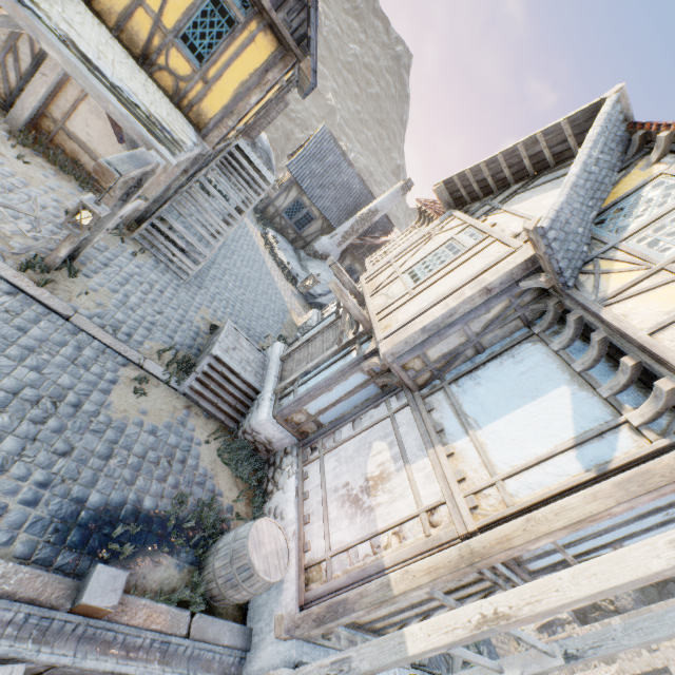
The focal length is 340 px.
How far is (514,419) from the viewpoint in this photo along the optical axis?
510 cm

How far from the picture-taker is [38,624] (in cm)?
363

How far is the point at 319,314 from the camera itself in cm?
1473

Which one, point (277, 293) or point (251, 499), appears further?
point (277, 293)

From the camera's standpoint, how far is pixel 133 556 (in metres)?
4.75

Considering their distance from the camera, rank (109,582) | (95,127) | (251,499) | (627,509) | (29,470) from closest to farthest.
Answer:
(627,509)
(109,582)
(29,470)
(251,499)
(95,127)

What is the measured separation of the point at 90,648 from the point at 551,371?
22.9 ft

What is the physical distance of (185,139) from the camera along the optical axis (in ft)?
22.9

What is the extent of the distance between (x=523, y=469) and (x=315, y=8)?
897 centimetres

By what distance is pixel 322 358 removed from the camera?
7.80m

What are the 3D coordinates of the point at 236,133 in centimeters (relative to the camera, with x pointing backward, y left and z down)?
(-1052, 314, -636)

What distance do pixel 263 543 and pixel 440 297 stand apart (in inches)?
200

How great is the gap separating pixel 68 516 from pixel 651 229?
9.09 m

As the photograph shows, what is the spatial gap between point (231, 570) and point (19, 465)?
3.15 meters

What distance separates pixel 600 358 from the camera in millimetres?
4754

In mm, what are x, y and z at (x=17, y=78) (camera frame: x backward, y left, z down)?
(-7426, 7043, -5697)

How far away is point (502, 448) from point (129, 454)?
586 centimetres

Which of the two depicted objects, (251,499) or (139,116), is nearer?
(139,116)

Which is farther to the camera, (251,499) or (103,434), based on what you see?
(251,499)

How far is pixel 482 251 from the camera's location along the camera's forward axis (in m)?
6.44

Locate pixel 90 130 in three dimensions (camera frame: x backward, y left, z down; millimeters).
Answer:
(-8086, 5925, -4965)

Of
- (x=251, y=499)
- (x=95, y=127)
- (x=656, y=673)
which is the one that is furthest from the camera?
(x=656, y=673)

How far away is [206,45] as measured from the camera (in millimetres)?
7434
